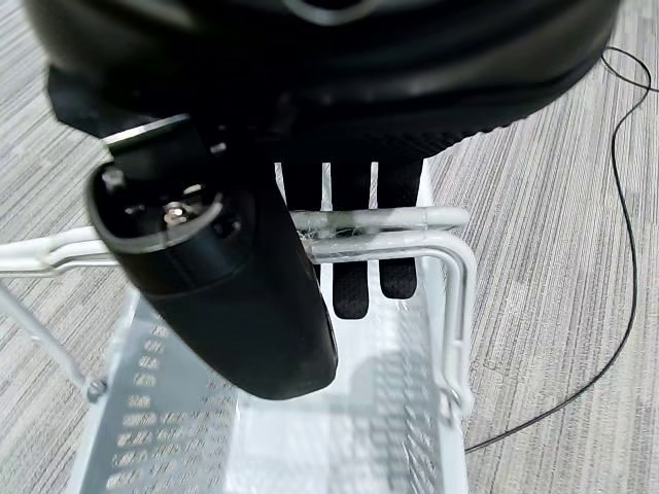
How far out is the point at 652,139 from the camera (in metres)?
0.846

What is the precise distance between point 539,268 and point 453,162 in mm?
333

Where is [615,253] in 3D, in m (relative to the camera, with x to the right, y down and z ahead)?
(0.638, -0.007, 0.691)

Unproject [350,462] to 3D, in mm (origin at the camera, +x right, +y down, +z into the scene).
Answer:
(28, 261, 396)

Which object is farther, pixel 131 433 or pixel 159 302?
pixel 131 433

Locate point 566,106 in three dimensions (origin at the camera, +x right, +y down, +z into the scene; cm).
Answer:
(68.8, -43.4, 89.8)

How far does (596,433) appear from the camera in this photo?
534 mm

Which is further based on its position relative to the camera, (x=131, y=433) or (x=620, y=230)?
(x=620, y=230)

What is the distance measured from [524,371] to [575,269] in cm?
26.8

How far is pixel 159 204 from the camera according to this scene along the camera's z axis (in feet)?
0.177

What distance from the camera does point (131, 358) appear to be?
0.255 metres

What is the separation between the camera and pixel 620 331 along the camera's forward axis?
24.15 inches

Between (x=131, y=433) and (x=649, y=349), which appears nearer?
(x=131, y=433)

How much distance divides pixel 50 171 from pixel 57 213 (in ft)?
0.548

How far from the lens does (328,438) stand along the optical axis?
0.409 meters

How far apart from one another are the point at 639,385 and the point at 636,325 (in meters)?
0.121

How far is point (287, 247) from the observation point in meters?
0.061

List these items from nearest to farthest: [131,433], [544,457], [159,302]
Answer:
[159,302]
[131,433]
[544,457]

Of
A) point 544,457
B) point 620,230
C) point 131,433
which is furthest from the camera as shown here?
point 620,230

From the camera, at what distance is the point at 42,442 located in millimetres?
572

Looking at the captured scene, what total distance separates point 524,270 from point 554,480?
15.08 inches

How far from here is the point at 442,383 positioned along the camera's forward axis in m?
0.150

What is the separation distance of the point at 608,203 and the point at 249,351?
0.983 meters
